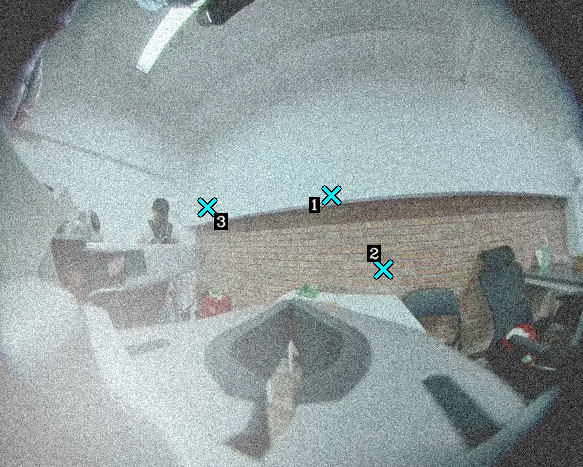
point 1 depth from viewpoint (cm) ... 92.1
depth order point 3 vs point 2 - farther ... point 3
